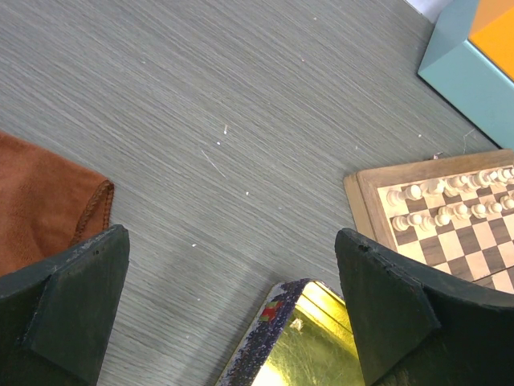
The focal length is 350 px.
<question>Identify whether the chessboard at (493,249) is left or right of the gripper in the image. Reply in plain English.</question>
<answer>Horizontally, the chessboard is offset from the gripper to the right.</answer>
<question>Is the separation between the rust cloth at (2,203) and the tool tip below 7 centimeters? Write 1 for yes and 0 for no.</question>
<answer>0</answer>
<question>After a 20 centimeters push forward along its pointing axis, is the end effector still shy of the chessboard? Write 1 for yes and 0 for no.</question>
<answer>0</answer>
